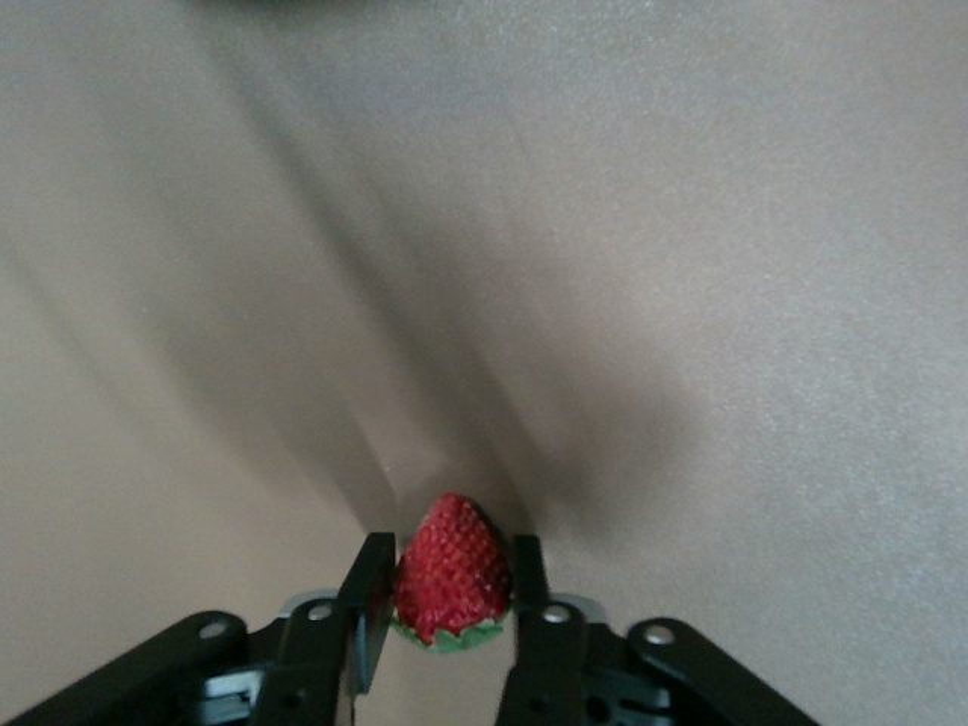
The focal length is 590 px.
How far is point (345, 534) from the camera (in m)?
0.171
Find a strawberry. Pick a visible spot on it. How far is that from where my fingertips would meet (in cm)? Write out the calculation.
Where the fingertips would meet: at (451, 591), depth ~ 16.4 cm
Strawberry: at (449, 572), depth ~ 14.0 cm
Ahead = object depth - fingertip depth = 14.0 - 16.4 = -2.4 cm
Right of the fingertips ~ 0.1 cm
Down from the fingertips ~ -1.4 cm
Distance = sqrt(ahead**2 + right**2 + down**2) = sqrt((-2.4)**2 + 0.1**2 + (-1.4)**2) = 2.8 cm
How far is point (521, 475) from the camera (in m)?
0.151
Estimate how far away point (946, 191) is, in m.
0.113
